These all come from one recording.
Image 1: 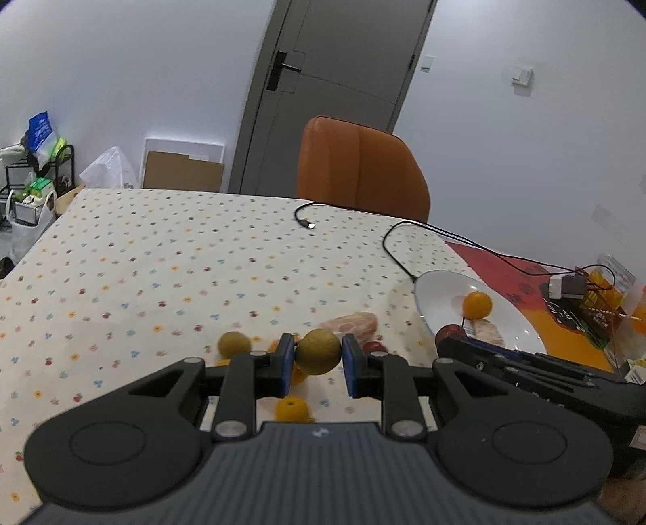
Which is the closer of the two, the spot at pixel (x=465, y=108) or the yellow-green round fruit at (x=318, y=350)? the yellow-green round fruit at (x=318, y=350)
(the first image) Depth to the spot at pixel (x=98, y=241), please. 29.6 cm
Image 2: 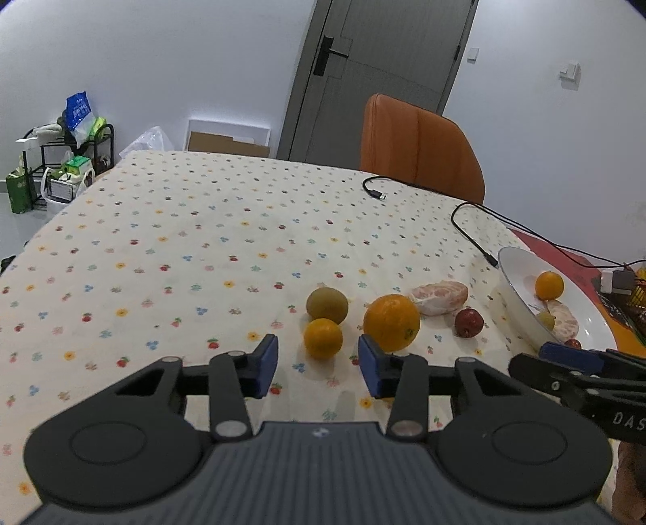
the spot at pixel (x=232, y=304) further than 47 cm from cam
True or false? false
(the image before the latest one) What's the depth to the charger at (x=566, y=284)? 54.6 cm
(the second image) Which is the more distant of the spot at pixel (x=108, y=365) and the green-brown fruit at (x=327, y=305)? the green-brown fruit at (x=327, y=305)
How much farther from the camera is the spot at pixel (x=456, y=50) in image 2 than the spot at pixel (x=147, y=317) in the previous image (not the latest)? 106.0 cm
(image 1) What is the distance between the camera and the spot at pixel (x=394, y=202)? 81.9 cm
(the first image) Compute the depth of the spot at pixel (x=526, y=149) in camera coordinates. 86.1 cm
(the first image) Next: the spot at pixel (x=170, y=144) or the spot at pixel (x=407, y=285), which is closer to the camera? the spot at pixel (x=407, y=285)
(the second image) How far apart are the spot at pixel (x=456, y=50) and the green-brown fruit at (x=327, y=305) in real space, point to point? 191.6 cm
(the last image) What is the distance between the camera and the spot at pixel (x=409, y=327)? 18.4 cm
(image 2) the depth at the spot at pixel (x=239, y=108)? 141.8 cm
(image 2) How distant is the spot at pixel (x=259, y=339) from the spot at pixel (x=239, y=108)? 158.7 cm
